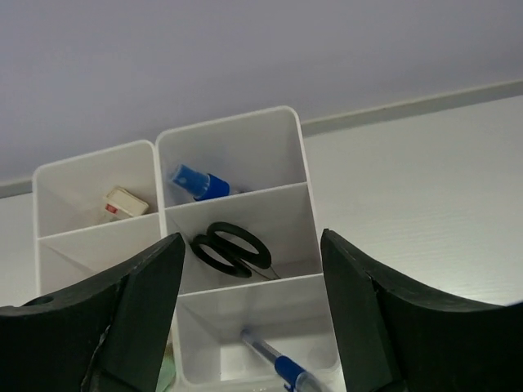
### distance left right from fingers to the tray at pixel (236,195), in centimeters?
1.1 left

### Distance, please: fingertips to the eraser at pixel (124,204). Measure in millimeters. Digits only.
142

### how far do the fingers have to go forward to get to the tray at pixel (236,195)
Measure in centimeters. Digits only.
5.1

